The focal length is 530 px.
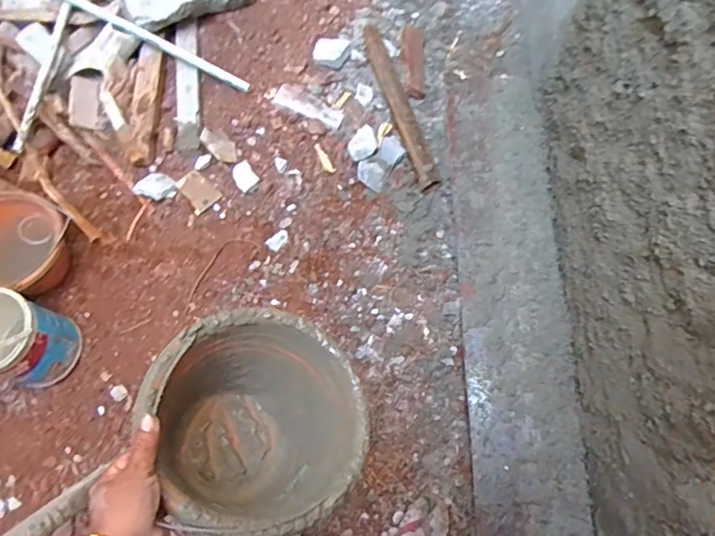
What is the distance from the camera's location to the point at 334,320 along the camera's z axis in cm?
140.9

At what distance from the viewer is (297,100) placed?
5.242 ft

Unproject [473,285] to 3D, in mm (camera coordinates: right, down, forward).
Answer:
(303, 47, 1360)

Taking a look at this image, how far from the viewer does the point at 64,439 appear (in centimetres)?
134.8

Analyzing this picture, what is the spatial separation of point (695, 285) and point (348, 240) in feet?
2.962

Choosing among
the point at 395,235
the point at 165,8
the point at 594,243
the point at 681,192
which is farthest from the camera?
the point at 165,8

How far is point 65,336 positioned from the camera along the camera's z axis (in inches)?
51.91

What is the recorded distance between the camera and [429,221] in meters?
1.466

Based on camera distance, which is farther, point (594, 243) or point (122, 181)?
point (122, 181)

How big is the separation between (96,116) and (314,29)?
71.3 cm

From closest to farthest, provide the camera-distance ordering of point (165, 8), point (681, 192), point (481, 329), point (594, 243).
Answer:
1. point (681, 192)
2. point (594, 243)
3. point (481, 329)
4. point (165, 8)

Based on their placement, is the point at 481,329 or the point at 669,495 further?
the point at 481,329

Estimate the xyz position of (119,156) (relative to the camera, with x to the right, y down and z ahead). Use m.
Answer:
(-0.673, -0.315, 1.553)

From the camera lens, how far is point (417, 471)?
1282 millimetres

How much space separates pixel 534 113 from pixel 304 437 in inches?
46.75

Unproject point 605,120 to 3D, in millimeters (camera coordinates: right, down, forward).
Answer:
(497, -294, 1045)

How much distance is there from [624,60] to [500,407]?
0.784 m

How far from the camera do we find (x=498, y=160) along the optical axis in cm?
146.9

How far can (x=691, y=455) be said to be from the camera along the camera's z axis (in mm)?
764

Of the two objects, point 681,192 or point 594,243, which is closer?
point 681,192

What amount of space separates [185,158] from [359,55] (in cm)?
61.3

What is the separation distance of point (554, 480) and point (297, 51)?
1428mm

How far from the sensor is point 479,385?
1262 mm
